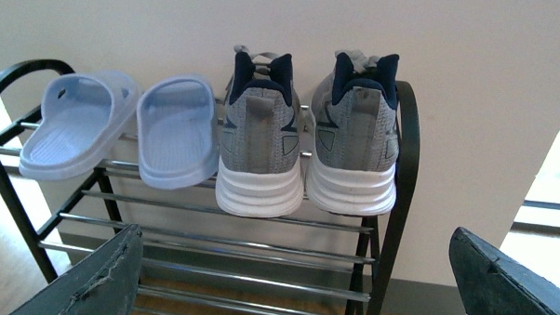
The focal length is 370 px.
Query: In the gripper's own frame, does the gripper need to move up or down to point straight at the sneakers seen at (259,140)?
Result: In the gripper's frame, pointing straight at the sneakers seen at (259,140) requires the gripper to move down.
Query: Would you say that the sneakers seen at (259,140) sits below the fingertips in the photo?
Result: No.
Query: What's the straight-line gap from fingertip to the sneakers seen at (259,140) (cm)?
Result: The distance from the fingertips to the sneakers seen at (259,140) is 23.5 centimetres.
